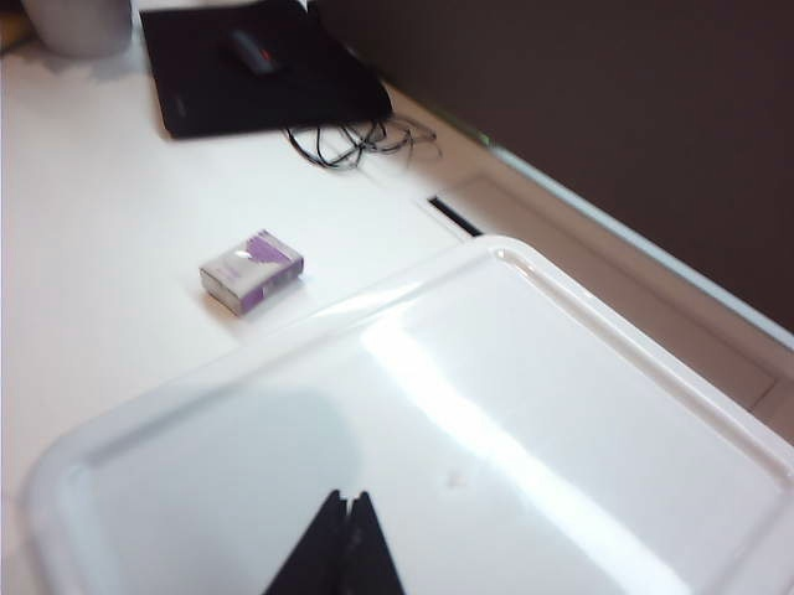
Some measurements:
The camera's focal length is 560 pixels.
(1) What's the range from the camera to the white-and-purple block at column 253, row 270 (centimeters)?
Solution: 49.1 centimeters.
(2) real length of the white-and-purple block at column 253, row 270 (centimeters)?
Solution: 7.8 centimeters.
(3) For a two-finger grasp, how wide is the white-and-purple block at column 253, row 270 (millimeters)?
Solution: 53 millimeters.
